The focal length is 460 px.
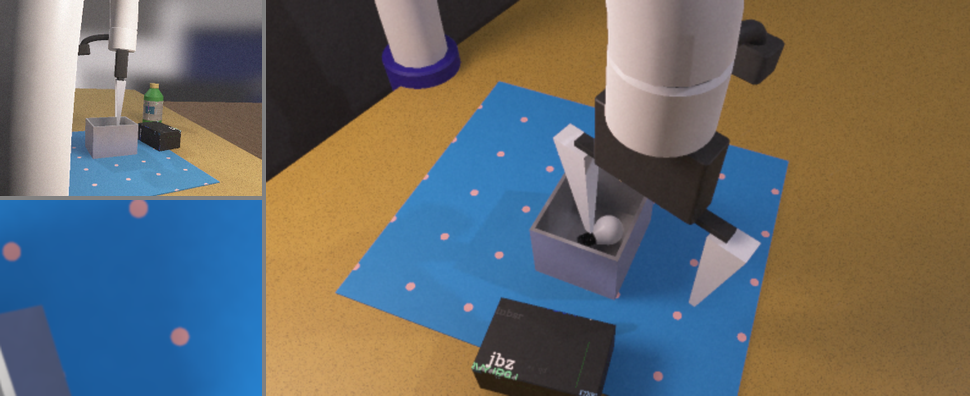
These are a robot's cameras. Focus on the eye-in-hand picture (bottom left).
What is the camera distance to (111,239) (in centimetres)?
20.4

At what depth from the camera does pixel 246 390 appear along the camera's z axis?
20.3 centimetres

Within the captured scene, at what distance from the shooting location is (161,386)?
0.672 feet

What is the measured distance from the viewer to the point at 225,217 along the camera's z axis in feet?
0.659
